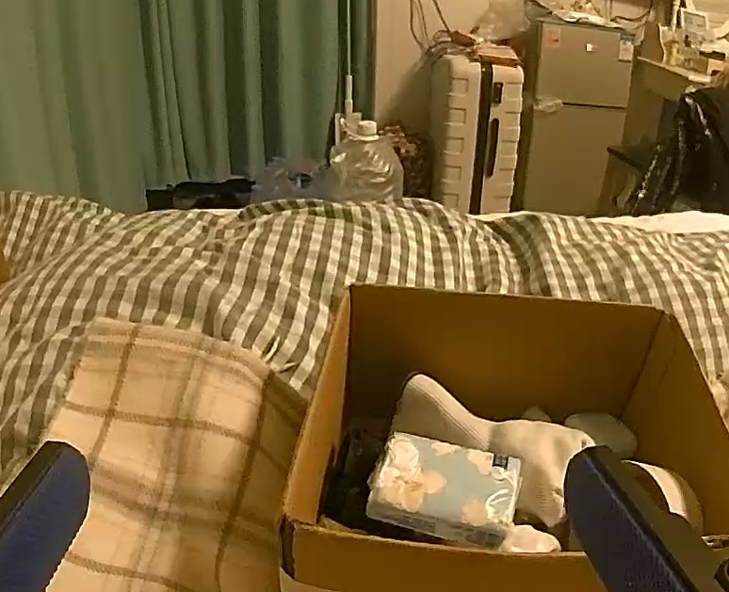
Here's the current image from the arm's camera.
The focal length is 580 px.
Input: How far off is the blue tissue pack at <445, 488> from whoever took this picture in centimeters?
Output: ~27.5 centimetres.
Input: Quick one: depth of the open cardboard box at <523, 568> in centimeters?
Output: ~20.0 centimetres.
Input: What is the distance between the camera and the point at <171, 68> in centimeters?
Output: ~209.1 centimetres.
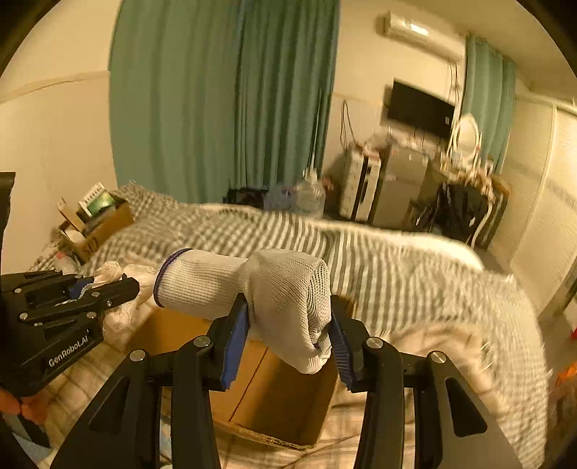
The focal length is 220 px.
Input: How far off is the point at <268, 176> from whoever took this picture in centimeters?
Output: ~229.3 centimetres.
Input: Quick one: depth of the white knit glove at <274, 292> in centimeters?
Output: ~10.0 centimetres.
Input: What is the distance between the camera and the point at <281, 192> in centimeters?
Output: ~193.1 centimetres.
